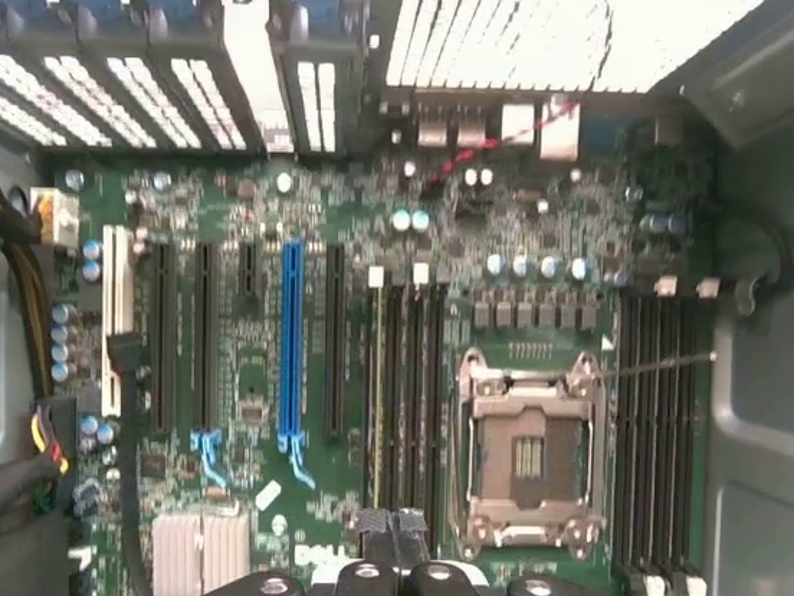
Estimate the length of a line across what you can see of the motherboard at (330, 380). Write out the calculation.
Real size ≈ 31.8 cm
Edges: (60, 389), (703, 369)
Size in pixels = √((703 - 60)² + (389 - 369)²) = 643 px
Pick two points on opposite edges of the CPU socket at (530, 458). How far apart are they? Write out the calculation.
Real size ≈ 8.5 cm
Edges: (530, 372), (530, 546)
Size in pixels = 546 - 372 = 174 px
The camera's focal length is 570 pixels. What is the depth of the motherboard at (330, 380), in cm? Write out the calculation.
Distance = focal length · real size / size in pixels = 570 · 31.8 / 643 = 28.2 cm
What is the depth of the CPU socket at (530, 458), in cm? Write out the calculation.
Distance = focal length · real size / size in pixels = 570 · 8.5 / 174 = 27.8 cm
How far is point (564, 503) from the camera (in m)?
0.278
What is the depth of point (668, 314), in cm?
27.8
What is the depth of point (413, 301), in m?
0.274
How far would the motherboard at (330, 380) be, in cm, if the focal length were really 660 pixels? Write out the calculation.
Distance = focal length · real size / size in pixels = 660 · 31.8 / 643 = 32.6 cm
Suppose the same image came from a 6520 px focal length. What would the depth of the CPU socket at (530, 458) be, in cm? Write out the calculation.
Distance = focal length · real size / size in pixels = 6520 · 8.5 / 174 = 318.5 cm
